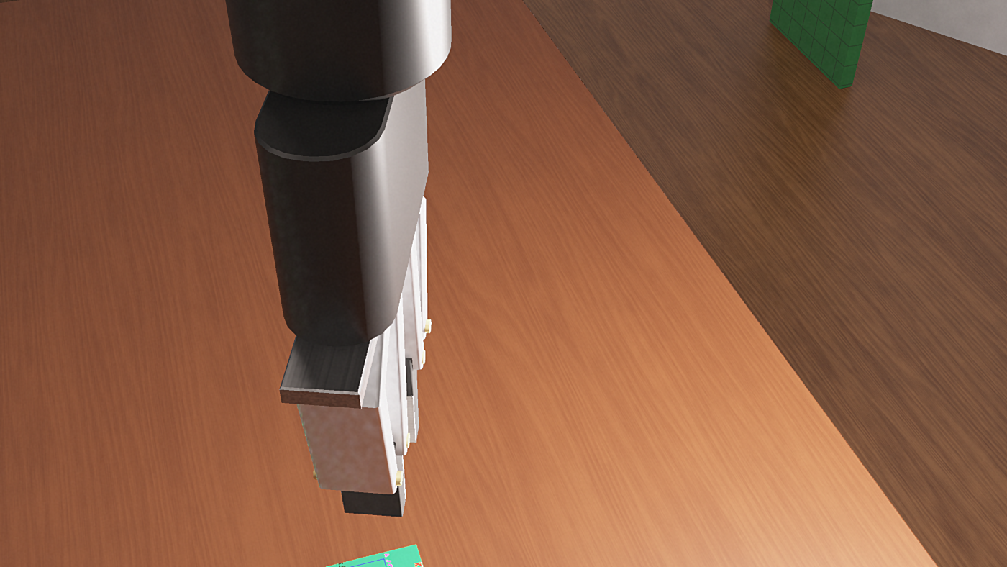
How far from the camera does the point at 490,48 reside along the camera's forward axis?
132.3cm

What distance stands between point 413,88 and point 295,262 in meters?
0.06

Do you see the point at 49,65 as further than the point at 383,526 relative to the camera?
Yes

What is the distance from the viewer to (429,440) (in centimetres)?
88.7

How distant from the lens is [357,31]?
257 millimetres

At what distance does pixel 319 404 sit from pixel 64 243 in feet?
2.78

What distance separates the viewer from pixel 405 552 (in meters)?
0.79

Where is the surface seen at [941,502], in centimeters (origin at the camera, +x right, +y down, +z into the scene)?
(66.8, 33.4, 176.2)

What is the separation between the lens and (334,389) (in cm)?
28.7

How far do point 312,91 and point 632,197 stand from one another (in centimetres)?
86.8

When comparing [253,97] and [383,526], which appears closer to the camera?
[383,526]

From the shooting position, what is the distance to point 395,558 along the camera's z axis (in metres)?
0.79

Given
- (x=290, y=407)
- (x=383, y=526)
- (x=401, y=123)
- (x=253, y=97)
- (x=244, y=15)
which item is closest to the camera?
(x=244, y=15)

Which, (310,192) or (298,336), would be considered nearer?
(310,192)

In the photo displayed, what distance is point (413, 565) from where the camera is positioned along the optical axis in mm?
784

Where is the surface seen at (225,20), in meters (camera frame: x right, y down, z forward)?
(-0.328, -0.310, 1.364)

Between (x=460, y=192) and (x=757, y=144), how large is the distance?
4.857 feet

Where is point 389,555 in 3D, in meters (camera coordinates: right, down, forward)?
(-0.078, 0.186, 0.790)

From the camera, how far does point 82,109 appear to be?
4.005 feet

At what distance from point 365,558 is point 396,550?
2.2cm

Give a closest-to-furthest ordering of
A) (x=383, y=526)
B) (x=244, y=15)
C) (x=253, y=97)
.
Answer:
(x=244, y=15), (x=383, y=526), (x=253, y=97)

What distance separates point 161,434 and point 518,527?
28.7 cm

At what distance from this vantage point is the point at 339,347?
0.976ft
